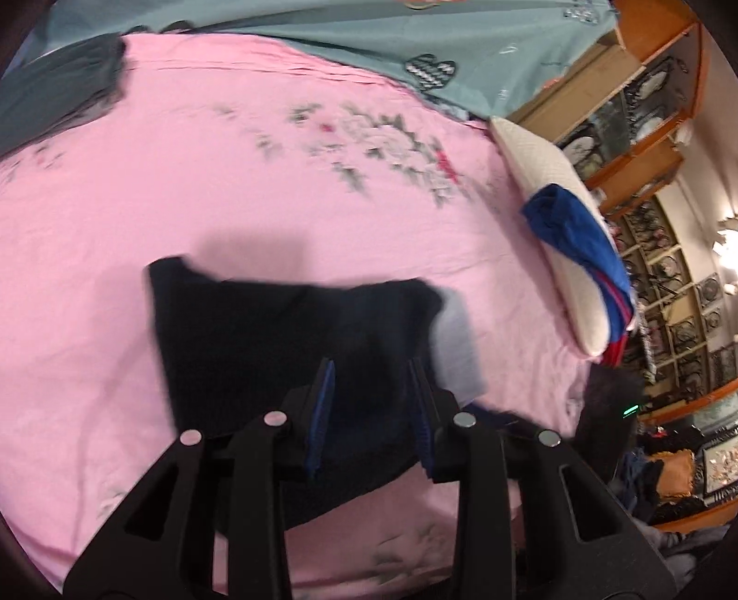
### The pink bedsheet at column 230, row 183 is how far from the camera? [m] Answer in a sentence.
From where the picture was taken, the pink bedsheet at column 230, row 183 is about 0.24 metres away.

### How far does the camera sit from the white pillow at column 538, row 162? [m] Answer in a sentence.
The camera is separated from the white pillow at column 538, row 162 by 0.59 metres.

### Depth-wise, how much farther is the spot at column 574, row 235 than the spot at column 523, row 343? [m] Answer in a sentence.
The front-to-back separation from the spot at column 523, row 343 back to the spot at column 574, row 235 is 0.09 metres.

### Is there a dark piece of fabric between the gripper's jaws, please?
Yes, a dark piece of fabric can be seen between the jaws.

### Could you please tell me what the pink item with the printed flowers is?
It is a floral sheet spread out like a bed covering.

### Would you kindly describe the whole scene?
A black two-jaw gripper reaches over a pink surface printed with flowers, where a dark cloth item lies. Around it are a teal cloth with a heart print, a dark folded cloth, and a cream cushion with a blue cloth draped on it. Wooden shelving and a bright light are visible in the background on the right.

